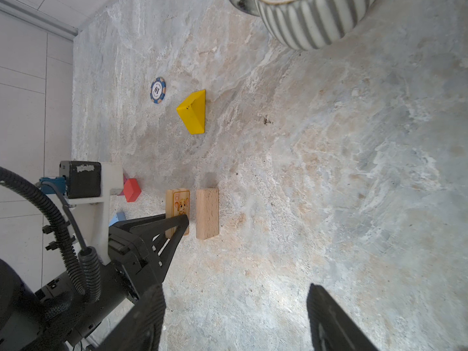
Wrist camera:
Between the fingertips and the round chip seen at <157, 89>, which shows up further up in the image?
The round chip seen at <157, 89> is further up in the image.

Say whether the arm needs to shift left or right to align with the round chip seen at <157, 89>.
Easy: left.

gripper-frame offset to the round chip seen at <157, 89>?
Move 12.6 cm to the left, 3.9 cm up and 33.2 cm forward.

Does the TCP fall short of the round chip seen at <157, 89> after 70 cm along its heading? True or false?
false

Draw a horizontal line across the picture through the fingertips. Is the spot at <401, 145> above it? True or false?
True.

